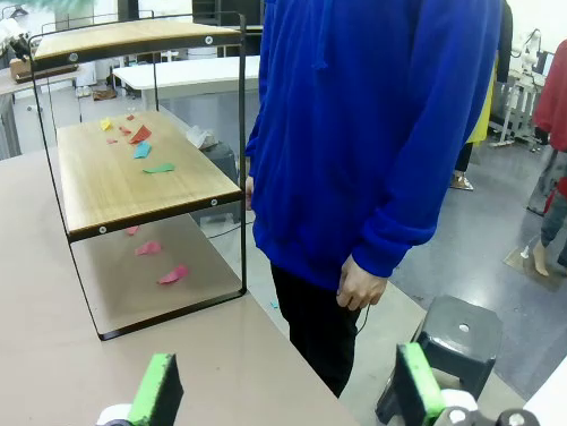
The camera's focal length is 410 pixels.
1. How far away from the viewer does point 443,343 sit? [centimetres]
About 105.5 cm
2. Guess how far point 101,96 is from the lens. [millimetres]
About 4727 mm
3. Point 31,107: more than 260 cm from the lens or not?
Yes
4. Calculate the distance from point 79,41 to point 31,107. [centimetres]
About 437.1 cm
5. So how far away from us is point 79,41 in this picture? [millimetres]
About 334 mm
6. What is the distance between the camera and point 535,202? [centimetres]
About 251.9 cm
